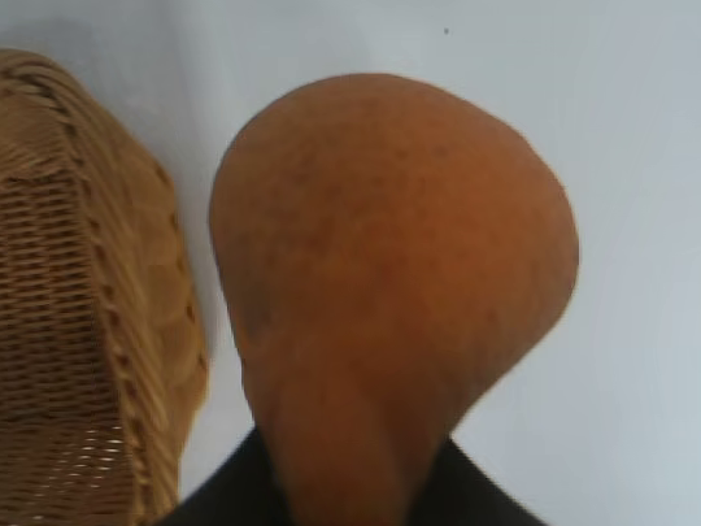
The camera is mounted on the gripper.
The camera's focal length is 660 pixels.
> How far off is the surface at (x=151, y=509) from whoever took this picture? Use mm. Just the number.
233
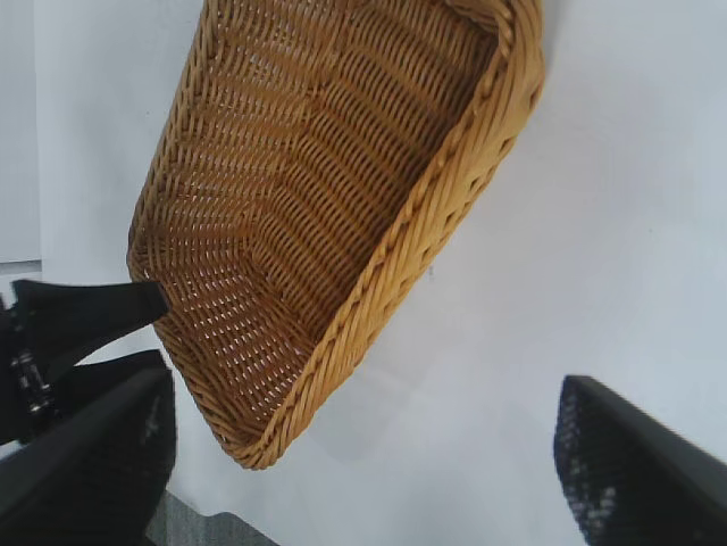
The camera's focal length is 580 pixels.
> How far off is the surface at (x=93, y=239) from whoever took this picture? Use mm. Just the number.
583
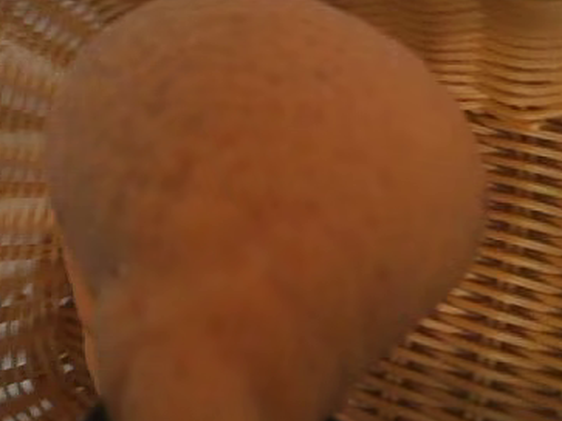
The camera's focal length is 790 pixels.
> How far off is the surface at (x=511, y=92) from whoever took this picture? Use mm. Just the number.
220
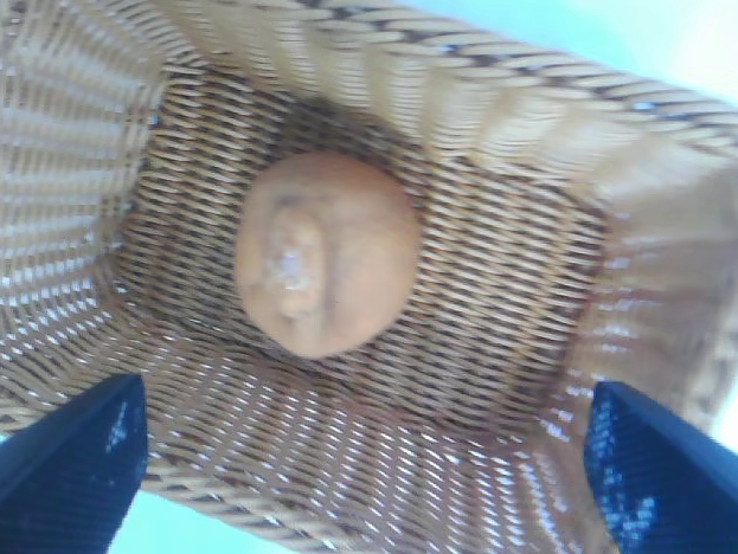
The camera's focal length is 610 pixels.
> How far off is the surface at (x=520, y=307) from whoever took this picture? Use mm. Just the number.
274
